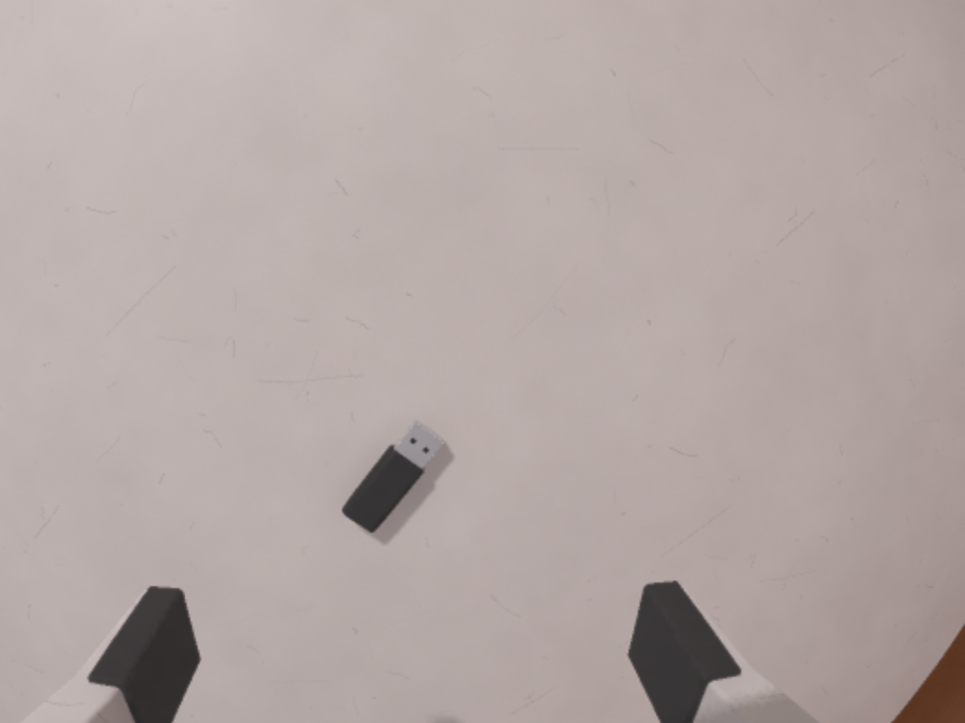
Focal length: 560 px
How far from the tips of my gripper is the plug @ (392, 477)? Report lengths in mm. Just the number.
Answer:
83
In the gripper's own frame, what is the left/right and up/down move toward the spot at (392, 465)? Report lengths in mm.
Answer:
6 left, then 5 up
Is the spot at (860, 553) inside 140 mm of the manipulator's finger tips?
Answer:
no
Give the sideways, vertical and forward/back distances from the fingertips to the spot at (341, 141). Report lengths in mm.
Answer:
22 left, then 111 up, then 89 forward
